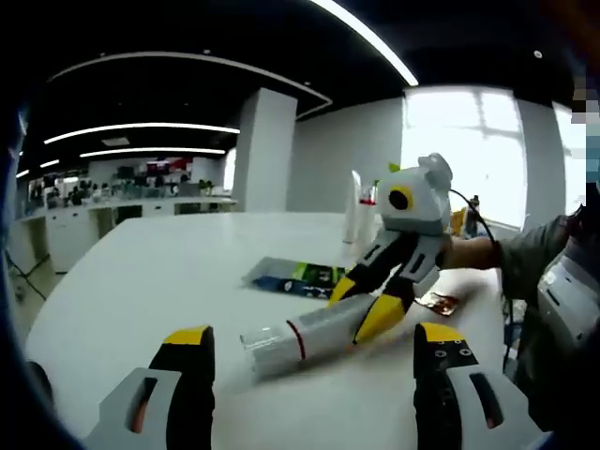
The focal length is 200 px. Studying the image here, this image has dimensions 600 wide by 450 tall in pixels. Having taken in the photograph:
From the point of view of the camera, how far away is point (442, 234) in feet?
0.579

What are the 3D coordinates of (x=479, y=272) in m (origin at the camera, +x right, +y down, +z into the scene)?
(0.448, 0.095, 0.380)

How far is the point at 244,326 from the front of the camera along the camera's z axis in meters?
0.173

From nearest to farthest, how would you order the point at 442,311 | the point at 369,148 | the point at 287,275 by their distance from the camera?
the point at 442,311 → the point at 287,275 → the point at 369,148

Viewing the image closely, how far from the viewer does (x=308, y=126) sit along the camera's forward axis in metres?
3.765

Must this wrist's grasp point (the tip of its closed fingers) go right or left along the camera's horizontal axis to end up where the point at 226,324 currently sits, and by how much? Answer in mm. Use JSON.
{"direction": "left", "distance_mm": 80}

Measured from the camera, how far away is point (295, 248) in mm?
466

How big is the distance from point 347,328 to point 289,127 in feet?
11.391

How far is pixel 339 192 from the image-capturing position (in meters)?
3.310

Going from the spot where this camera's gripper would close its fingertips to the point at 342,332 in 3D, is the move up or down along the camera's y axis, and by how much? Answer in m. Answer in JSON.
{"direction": "down", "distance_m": 0.027}

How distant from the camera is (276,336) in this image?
127 mm

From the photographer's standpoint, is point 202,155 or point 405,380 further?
point 202,155

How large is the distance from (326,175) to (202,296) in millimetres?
3509

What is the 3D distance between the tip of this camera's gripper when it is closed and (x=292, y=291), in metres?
0.137

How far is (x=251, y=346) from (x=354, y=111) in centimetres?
367.9

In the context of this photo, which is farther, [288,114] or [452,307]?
[288,114]

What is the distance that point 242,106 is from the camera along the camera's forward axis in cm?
324.7

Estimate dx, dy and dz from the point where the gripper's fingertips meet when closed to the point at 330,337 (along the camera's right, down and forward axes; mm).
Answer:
(19, 29, 18)

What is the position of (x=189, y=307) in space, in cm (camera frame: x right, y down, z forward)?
(-13.5, 7.9, 18.4)

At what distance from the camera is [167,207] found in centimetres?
187.8

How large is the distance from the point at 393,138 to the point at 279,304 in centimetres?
300.1

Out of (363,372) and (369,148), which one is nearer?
(363,372)

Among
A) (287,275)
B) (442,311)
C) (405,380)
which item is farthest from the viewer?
(287,275)

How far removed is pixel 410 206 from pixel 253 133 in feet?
10.105

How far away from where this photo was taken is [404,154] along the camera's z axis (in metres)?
2.392

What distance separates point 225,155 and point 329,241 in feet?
18.336

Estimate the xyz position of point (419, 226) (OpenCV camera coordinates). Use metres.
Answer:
(0.114, -0.011, 0.186)
